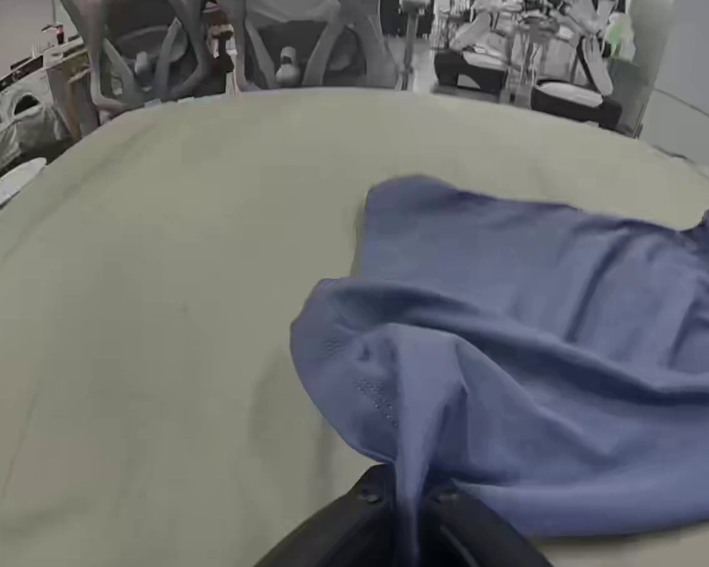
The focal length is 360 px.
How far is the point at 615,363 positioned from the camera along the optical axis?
6.57 inches

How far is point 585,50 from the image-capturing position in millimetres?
1933

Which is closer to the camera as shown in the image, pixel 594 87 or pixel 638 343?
pixel 638 343

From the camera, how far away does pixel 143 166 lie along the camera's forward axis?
1.594 feet

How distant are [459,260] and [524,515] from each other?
0.195m

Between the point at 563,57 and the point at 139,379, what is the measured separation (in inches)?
147.47

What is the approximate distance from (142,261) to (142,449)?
0.625 ft

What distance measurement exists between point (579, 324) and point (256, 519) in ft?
0.758

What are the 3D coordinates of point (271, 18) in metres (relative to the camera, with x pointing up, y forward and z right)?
(0.688, 0.756, -0.234)

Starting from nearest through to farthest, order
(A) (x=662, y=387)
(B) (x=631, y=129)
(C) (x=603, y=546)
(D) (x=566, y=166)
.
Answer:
1. (C) (x=603, y=546)
2. (A) (x=662, y=387)
3. (D) (x=566, y=166)
4. (B) (x=631, y=129)

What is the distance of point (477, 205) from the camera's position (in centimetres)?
33.0

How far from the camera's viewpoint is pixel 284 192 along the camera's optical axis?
0.386 meters

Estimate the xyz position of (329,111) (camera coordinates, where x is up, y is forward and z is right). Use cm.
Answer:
(32.5, 62.9, -5.3)

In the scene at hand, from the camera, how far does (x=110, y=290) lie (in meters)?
0.276

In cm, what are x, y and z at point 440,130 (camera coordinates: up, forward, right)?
(25.8, 55.2, 13.6)

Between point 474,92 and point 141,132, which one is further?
point 474,92

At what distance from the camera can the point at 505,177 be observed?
1.398 ft

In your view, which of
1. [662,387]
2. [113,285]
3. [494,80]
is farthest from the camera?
[494,80]

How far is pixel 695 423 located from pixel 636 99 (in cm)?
335.2

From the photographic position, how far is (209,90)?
1.199 m

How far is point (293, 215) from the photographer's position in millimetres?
349

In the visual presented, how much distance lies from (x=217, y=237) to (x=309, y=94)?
0.566 metres

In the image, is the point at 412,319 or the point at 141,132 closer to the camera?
the point at 412,319
